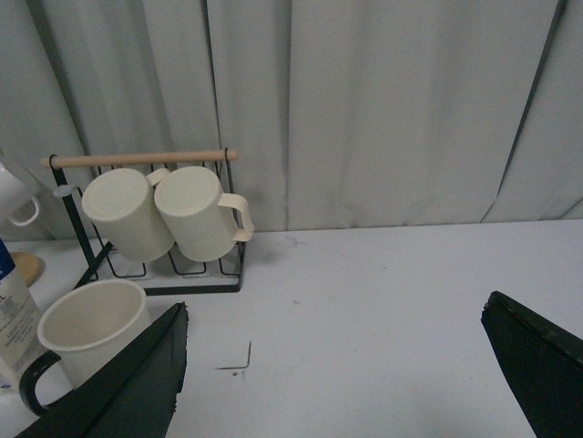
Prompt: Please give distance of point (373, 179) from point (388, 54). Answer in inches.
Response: 7.1 inches

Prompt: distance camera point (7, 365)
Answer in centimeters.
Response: Point (7, 365) sits about 33.5 centimeters away.

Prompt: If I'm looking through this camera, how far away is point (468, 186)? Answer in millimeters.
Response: The camera is 576 millimeters from point (468, 186).

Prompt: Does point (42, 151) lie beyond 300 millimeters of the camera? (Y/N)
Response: Y

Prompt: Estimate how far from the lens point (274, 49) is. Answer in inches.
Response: About 17.8 inches.

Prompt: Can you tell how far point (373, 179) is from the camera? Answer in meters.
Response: It's about 0.564 meters away.

